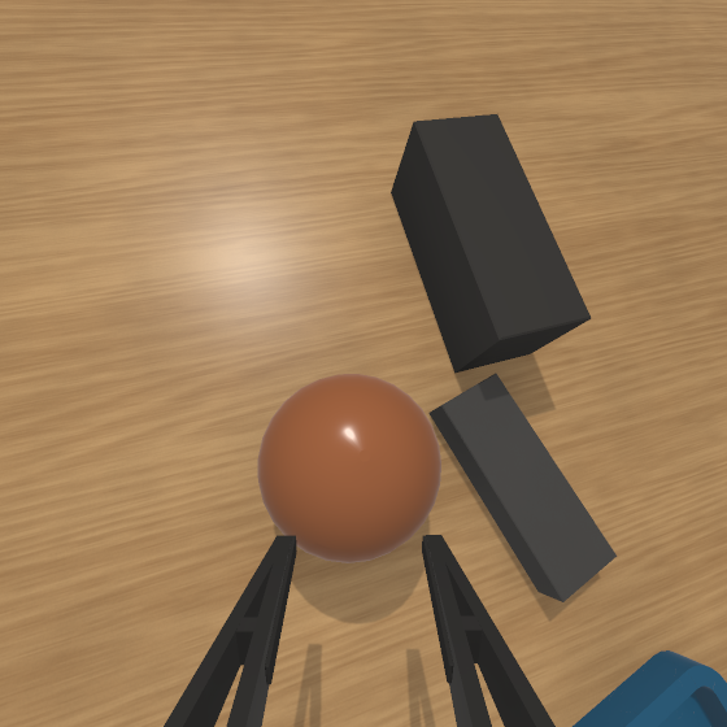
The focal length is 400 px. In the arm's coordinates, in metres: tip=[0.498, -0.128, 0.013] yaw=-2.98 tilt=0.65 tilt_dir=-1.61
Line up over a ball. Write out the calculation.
Ball: pixel (349, 468)
Going straight down, the gripper lands at: (351, 536)
Offset right in the picture ≈ -0.002 m
Offset up in the picture ≈ 0.020 m
Picture right, in the arm's axes = (cos(yaw), sin(yaw)) = (cos(-2.98), sin(-2.98)) = (-0.987, -0.161)
Picture up, in the arm's axes = (-sin(yaw), cos(yaw)) = (0.161, -0.987)
Move = offset right * picture right + offset up * picture up = -0.002 * (-0.987, -0.161) + 0.020 * (0.161, -0.987) = (0.005, -0.019) m
Goal = tip + move = (0.498, -0.128) + (0.005, -0.019) = (0.503, -0.147) m
Length of the move = sqrt(0.005^2 + (-0.019)^2) = 0.01965 m
Lined up to begin with (within 0.02 m)? 0.01965 < 0.02, so yes
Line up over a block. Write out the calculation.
Block: pixel (523, 488)
Going straight down, the gripper lands at: (351, 536)
Offset right in the picture ≈ 0.080 m
Offset up in the picture ≈ 0.014 m
Picture right, in the arm's axes = (cos(yaw), sin(yaw)) = (cos(-2.98), sin(-2.98)) = (-0.987, -0.161)
Picture up, in the arm's axes = (-sin(yaw), cos(yaw)) = (0.161, -0.987)
Move = offset right * picture right + offset up * picture up = 0.080 * (-0.987, -0.161) + 0.014 * (0.161, -0.987) = (-0.077, -0.027) m
Goal = tip + move = (0.498, -0.128) + (-0.077, -0.027) = (0.421, -0.155) m
Length of the move = sqrt((-0.077)^2 + (-0.027)^2) = 0.082 m
Lined up to begin with (within 0.02 m)? 0.082 >= 0.02, so no
